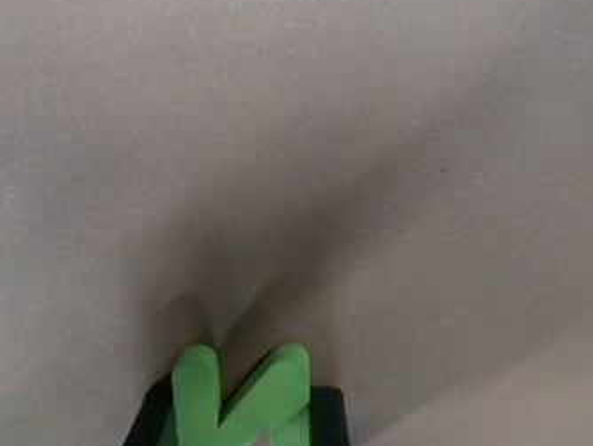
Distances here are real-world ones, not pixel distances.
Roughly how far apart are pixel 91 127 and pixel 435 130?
0.071 metres

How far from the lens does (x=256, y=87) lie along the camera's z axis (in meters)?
0.137

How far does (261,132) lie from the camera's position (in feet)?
0.460

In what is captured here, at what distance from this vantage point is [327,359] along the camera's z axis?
0.158 metres

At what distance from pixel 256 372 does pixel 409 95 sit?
2.68 inches

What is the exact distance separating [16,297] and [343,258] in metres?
0.071

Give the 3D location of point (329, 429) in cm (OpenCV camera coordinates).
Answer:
(0.7, 4.1, 14.0)

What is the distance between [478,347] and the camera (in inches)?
6.27

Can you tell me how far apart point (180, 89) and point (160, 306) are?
4.8 cm

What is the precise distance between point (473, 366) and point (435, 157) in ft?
0.167

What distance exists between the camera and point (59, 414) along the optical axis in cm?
15.9

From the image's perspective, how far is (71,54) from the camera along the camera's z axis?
0.133m

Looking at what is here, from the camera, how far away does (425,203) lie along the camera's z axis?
0.483 feet

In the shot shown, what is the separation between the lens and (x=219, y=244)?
147mm

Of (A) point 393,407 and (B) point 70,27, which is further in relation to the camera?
(A) point 393,407

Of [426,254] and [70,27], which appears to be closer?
[70,27]

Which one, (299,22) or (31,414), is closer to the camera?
(299,22)

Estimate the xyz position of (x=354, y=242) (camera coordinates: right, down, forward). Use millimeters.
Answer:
(12, 4, 149)

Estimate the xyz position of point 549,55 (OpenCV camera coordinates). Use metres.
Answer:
(0.052, -0.034, 0.139)

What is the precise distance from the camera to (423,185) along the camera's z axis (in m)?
0.146

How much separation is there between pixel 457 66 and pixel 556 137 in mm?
27
